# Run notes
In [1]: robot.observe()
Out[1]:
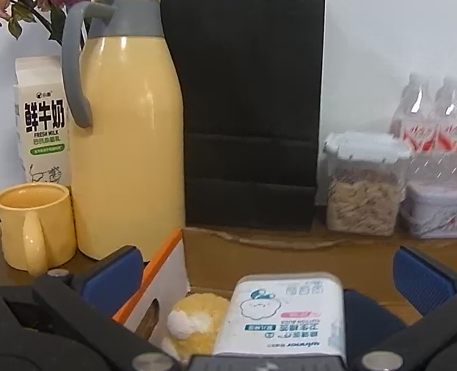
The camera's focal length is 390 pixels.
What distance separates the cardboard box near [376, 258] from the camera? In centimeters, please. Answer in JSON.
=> {"value_cm": 34.0}
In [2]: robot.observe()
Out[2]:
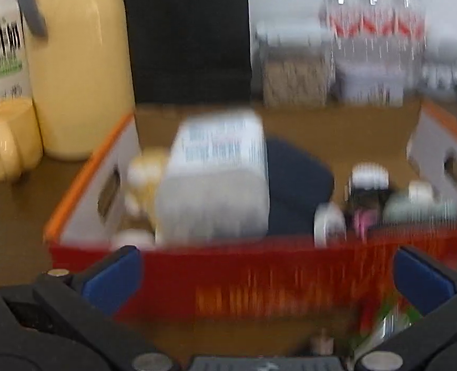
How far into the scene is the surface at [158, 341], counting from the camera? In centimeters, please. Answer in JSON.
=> {"value_cm": 23.6}
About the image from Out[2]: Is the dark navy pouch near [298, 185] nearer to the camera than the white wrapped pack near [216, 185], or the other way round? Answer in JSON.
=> {"value": "white wrapped pack"}
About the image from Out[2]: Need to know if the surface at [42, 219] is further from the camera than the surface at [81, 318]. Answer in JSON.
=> {"value": true}
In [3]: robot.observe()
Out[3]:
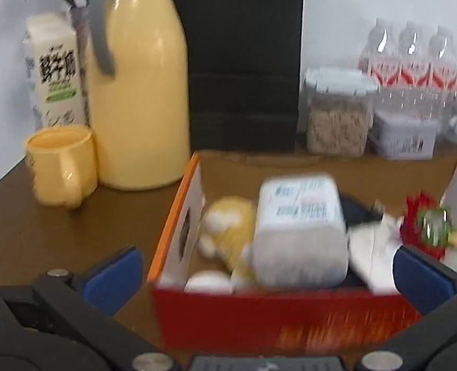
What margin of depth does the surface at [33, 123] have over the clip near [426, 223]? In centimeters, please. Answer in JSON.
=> {"value_cm": 47.1}
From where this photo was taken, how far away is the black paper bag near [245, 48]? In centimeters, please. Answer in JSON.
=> {"value_cm": 57.4}
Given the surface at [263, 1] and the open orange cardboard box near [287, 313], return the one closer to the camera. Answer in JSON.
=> {"value": "open orange cardboard box near [287, 313]"}
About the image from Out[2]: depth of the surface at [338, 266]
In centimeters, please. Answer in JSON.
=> {"value_cm": 21.5}
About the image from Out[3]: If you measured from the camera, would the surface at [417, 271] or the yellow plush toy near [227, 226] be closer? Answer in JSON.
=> {"value": "surface at [417, 271]"}
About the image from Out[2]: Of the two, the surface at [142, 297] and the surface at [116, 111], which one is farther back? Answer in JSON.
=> {"value": "surface at [116, 111]"}
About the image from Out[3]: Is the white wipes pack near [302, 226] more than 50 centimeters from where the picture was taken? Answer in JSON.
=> {"value": false}
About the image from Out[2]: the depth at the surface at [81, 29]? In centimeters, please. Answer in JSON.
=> {"value_cm": 41.2}
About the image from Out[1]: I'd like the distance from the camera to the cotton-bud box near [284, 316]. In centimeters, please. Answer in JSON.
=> {"value_cm": 18.8}
